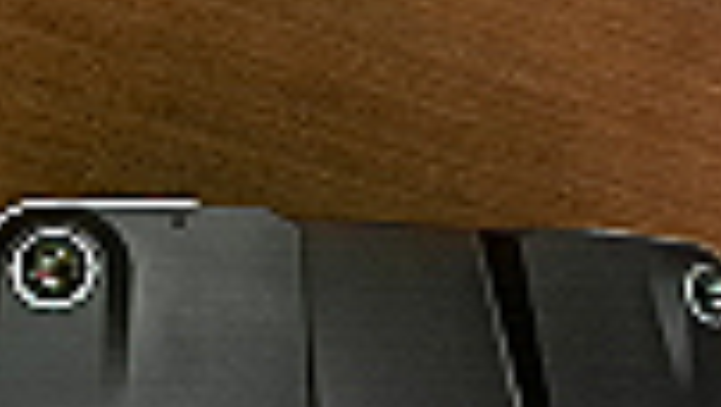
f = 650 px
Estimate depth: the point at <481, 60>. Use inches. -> 37.0in
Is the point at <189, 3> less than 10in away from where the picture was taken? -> no
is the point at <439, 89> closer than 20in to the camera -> no
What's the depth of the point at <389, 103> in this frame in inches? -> 34.6in
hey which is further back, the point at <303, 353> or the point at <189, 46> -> the point at <189, 46>
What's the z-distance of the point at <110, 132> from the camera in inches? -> 29.3in
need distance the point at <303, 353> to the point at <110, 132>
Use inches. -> 16.9in
